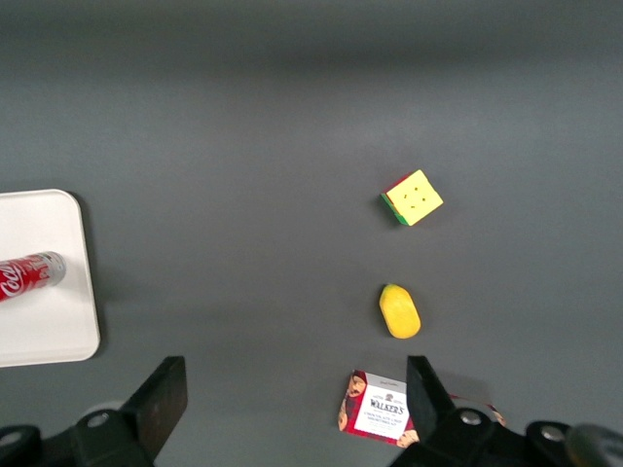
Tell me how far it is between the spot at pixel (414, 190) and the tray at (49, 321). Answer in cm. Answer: Approx. 59.2 cm.
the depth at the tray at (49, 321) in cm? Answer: Approx. 58.4 cm.
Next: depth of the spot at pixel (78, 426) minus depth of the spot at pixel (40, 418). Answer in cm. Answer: Approx. -50.8 cm.
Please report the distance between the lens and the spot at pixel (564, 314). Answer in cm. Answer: Approx. 58.6 cm.
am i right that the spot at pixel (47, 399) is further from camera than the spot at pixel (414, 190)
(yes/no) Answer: Yes.
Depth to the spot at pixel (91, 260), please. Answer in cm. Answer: Approx. 57.6 cm.
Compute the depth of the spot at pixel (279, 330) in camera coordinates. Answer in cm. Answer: Approx. 58.7 cm.
